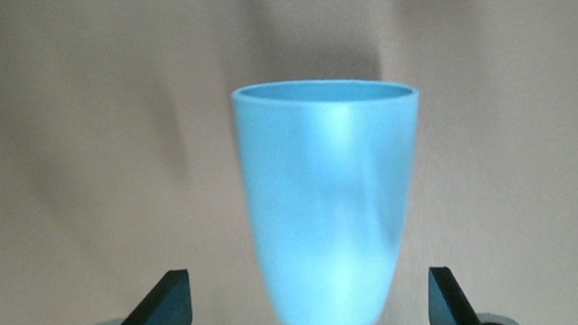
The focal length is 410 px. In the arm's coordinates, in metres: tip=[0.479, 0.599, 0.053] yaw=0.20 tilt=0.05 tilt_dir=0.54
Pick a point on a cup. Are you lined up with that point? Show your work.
Cup: pixel (326, 144)
Spot straight below the gripper: (310, 275)
Gap right in the image ~ 0.007 m
Gap up in the image ~ 0.054 m
Image right, in the arm's axes = (cos(yaw), sin(yaw)) = (cos(0.20), sin(0.20)) = (0.980, 0.199)
Image up, in the arm's axes = (-sin(yaw), cos(yaw)) = (-0.199, 0.980)
Move = gap right * image right + gap up * image up = 0.007 * (0.980, 0.199) + 0.054 * (-0.199, 0.980) = (-0.004, 0.054) m
Goal = tip + move = (0.479, 0.599) + (-0.004, 0.054) = (0.475, 0.653) m
Distance to move = sqrt((-0.004)**2 + 0.054**2) = 0.054 m
Lined up (within 0.02 m)? 0.054 >= 0.02, so no
